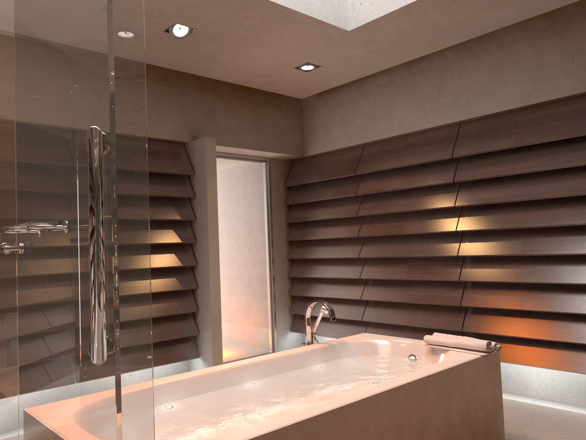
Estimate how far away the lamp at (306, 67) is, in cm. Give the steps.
Edge pixels: (294, 68), (320, 66)
Real size ≈ 20.9 cm
Size in pixels = √((320 - 294)² + (68 - 66)²) = 26 px
Focal length ≈ 510 px
Distance from the camera = focal length · real size / size in pixels = 510 · 20.9 / 26 = 410.0 cm
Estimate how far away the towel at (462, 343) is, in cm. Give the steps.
Edge pixels: (423, 337), (501, 348)
Real size ≈ 41.6 cm
Size in pixels = √((501 - 423)² + (348 - 337)²) = 79 px
Distance from the camera = focal length · real size / size in pixels = 510 · 41.6 / 79 = 268.6 cm
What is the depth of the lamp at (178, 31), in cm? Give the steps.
Edge pixels: (163, 31), (196, 29)
Real size ≈ 21.2 cm
Size in pixels = √((196 - 163)² + (31 - 29)²) = 33 px
Distance from the camera = focal length · real size / size in pixels = 510 · 21.2 / 33 = 327.6 cm
